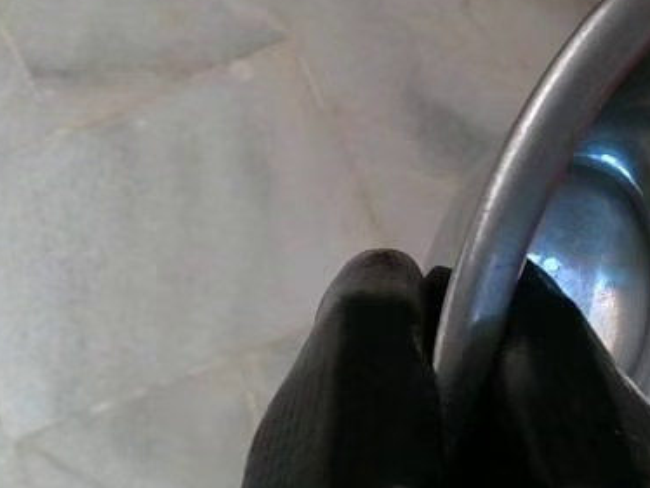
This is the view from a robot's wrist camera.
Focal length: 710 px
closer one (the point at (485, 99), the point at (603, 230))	point at (603, 230)
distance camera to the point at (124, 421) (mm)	668
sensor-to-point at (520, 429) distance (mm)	61
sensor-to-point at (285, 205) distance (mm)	700
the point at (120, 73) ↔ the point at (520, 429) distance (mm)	709
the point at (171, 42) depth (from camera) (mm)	717
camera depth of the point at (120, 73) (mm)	711
